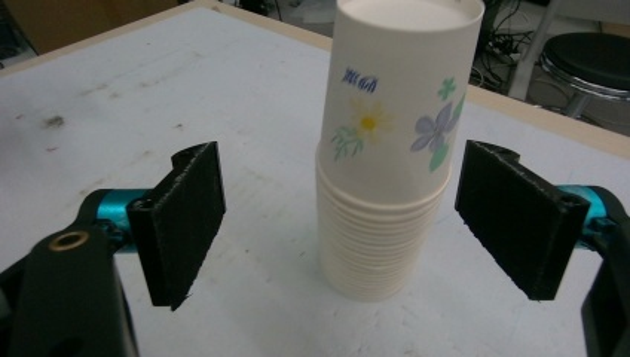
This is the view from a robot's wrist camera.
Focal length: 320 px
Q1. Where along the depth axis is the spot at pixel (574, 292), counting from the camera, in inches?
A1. Approx. 9.0 in

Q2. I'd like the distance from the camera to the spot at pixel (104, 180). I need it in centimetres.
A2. Approx. 31.7 cm

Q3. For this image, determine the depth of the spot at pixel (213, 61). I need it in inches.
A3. Approx. 18.8 in

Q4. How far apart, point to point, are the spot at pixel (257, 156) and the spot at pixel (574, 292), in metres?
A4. Approx. 0.285 m

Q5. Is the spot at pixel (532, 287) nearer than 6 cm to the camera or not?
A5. No

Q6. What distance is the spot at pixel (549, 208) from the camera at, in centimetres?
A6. Approx. 7.5 cm

